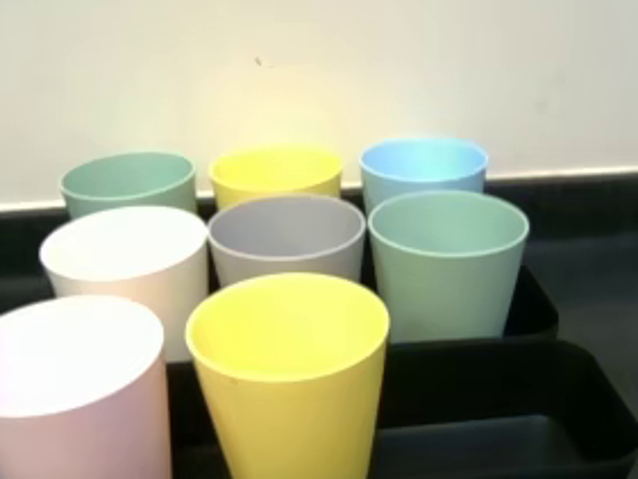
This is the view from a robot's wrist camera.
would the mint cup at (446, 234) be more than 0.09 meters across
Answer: no
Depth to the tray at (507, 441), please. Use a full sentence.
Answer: In this image, the depth of the tray at (507, 441) is roughly 34.5 centimeters.
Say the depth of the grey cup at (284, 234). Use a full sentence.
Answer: The range from the camera to the grey cup at (284, 234) is 38.8 centimeters.
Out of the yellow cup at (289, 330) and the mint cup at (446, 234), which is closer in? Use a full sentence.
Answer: The yellow cup at (289, 330) and the mint cup at (446, 234) differ in depth, and the closer of them is the yellow cup.
